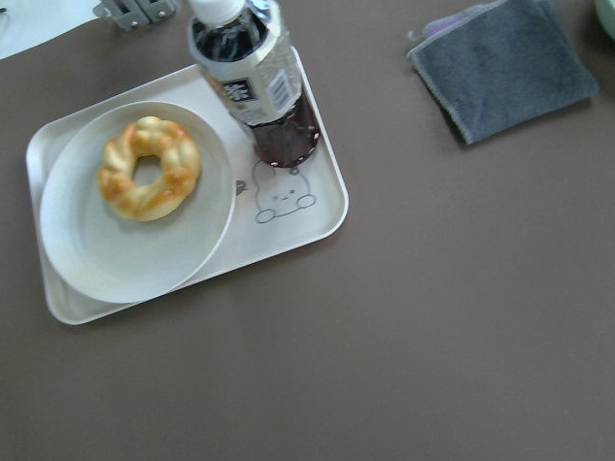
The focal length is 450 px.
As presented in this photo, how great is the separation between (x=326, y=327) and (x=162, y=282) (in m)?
0.17

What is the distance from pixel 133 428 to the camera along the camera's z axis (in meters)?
0.41

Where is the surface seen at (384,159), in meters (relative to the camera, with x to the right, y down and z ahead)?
(0.073, -0.067, 0.425)

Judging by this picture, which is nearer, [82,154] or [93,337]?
[93,337]

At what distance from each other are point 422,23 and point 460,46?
0.05 meters

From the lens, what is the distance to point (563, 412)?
0.35 metres

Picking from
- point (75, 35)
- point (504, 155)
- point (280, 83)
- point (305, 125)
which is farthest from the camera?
point (75, 35)

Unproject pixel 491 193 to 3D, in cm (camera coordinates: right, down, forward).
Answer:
(16.4, -3.3, 40.1)

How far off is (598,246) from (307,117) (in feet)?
0.88

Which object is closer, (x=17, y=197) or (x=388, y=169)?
(x=388, y=169)

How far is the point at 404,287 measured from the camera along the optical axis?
0.40 meters

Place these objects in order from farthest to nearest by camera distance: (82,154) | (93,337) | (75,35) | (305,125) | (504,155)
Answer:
(75,35)
(82,154)
(93,337)
(504,155)
(305,125)

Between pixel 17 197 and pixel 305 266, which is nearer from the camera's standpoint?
pixel 305 266

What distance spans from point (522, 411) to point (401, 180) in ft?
0.72

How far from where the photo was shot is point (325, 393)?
392 mm

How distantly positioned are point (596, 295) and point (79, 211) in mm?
496

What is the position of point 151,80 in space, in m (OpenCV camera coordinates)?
(-0.173, -0.166, 0.496)

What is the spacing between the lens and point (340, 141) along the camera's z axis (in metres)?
0.44

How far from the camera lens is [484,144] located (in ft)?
1.35

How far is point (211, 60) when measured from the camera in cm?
29.1

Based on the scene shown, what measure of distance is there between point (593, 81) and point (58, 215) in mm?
535

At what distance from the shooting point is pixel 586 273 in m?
0.37

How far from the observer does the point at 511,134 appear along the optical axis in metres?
0.41
